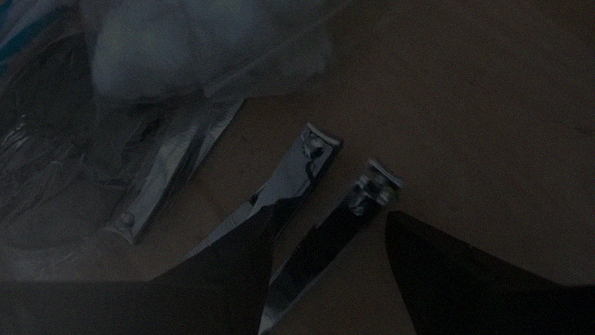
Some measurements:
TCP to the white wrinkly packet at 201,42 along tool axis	0.012 m
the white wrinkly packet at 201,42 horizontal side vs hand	left
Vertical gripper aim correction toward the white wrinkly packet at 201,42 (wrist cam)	up
